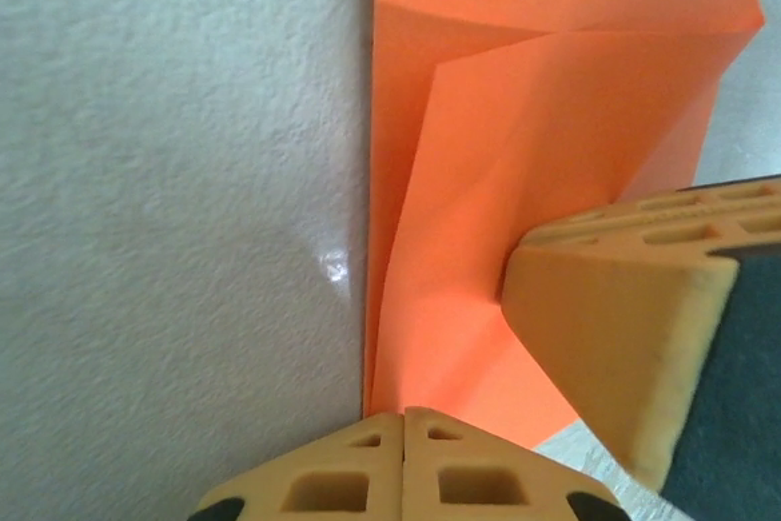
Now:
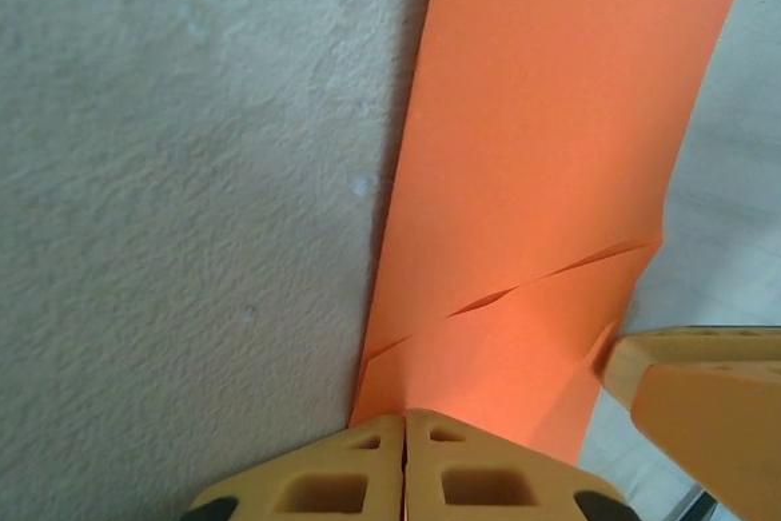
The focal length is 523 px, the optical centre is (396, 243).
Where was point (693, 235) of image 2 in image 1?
out of view
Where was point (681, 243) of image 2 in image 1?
[773, 36]
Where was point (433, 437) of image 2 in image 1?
on the gripper
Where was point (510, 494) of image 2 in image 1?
on the gripper
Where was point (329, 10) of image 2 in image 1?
out of view
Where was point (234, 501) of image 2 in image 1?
on the gripper
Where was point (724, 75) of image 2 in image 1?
out of view
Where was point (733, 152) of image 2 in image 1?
out of view
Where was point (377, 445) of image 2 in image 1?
on the gripper
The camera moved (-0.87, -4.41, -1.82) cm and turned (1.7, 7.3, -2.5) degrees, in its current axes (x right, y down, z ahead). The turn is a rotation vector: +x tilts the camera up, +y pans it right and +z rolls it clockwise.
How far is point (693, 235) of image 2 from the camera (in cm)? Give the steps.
In image 1: out of view, so can't triangulate
Estimated depth ~ 16.4 cm
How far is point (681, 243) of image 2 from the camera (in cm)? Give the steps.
In image 1: (773, 36)
Lens distortion: small
With the camera's turn undone = (773, 36) rotated by (-1.7, -7.3, 2.5) degrees = (684, 83)
Parallax in y = 83 - 243 = -160 px
Pixels from centre = 83 - 243 = -160 px
Depth = (focal length * move down - pixels from centre * move ahead) / parallax = (523 * (-4.41) - (-160) * (-1.82)) / (-160) = (-2306.43 - 291.2) / (-160) = -2597.63 / (-160) = 16.2 cm
